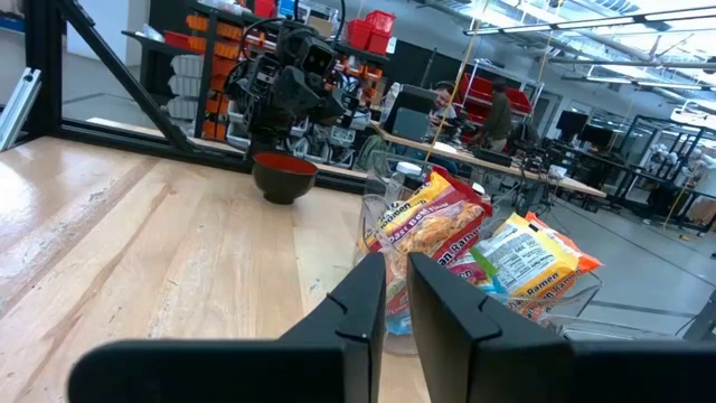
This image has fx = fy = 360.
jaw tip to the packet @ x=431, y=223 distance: 24.5 centimeters
